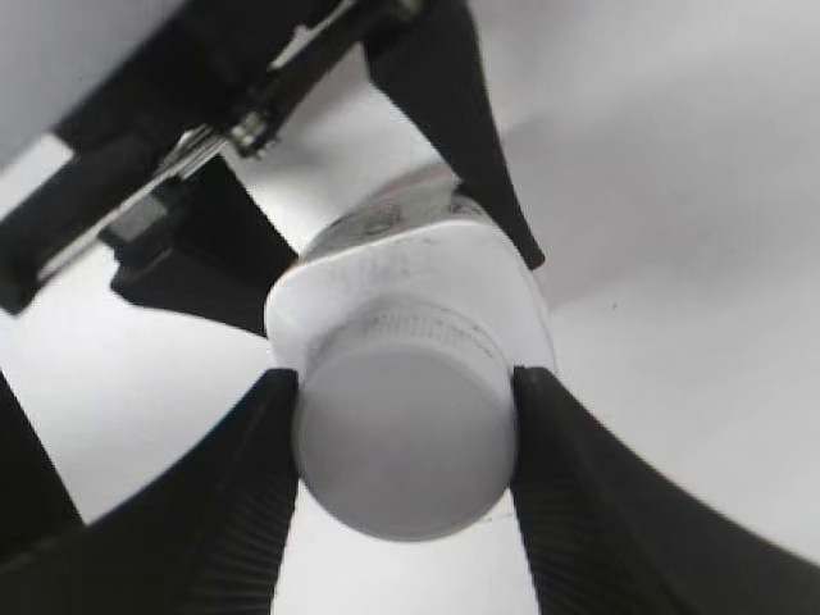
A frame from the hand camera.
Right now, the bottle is 0.02m from the gripper tips.
